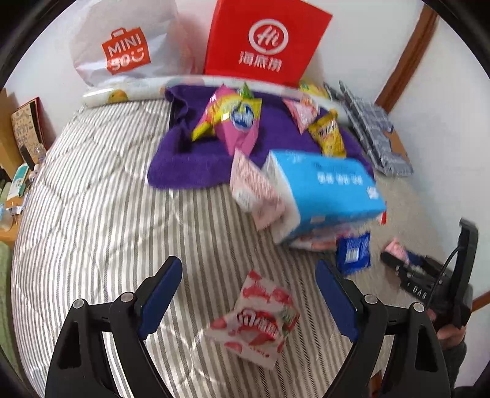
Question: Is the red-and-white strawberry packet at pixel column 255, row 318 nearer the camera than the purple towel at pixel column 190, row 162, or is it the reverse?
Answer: The red-and-white strawberry packet is nearer the lens.

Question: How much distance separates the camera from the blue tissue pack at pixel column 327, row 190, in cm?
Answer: Roughly 17.7 centimeters.

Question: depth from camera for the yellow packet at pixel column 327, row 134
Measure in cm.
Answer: 28.4 centimeters, roughly.

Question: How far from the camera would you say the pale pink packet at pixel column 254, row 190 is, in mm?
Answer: 177 millimeters or so.

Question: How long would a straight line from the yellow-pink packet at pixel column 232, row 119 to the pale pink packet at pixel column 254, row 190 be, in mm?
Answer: 90 millimeters

